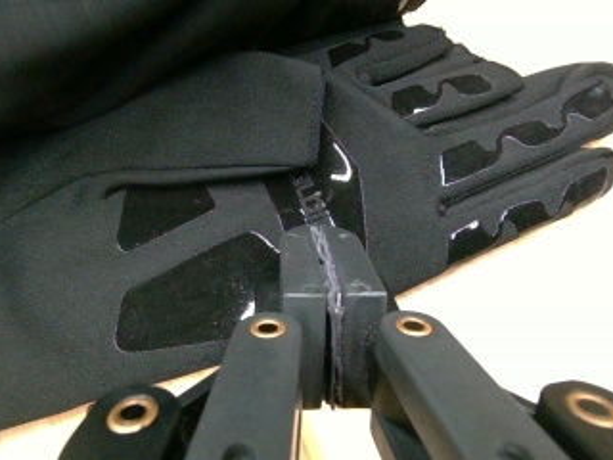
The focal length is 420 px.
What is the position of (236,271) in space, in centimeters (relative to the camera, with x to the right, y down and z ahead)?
(-2.4, 1.4, 14.1)

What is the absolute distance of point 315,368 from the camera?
0.08 meters

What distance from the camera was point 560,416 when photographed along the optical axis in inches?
2.19

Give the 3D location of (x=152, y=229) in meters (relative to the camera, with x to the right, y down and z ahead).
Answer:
(-0.058, 0.000, 0.152)

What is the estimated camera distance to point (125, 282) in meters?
0.14

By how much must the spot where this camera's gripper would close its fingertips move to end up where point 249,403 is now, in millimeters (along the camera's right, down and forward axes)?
(-9, 14, -60)

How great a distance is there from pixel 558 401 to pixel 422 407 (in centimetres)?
1.9

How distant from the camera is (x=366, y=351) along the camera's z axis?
77 mm

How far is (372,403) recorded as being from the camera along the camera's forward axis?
75 mm

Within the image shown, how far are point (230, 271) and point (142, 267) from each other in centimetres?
3.1

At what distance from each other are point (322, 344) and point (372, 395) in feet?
0.04

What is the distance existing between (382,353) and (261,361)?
20mm

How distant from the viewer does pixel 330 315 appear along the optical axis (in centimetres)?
7.7

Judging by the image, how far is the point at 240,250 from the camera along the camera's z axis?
14.6cm

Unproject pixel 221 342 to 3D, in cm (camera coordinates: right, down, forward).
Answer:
(-2.7, 3.5, 12.7)

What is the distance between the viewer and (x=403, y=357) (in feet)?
0.21

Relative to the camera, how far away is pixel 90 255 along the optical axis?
143 mm

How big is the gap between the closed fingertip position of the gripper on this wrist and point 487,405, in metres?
0.06

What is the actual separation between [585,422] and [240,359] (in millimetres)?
46

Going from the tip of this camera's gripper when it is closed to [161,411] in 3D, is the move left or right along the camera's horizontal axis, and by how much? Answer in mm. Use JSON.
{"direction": "left", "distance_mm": 21}
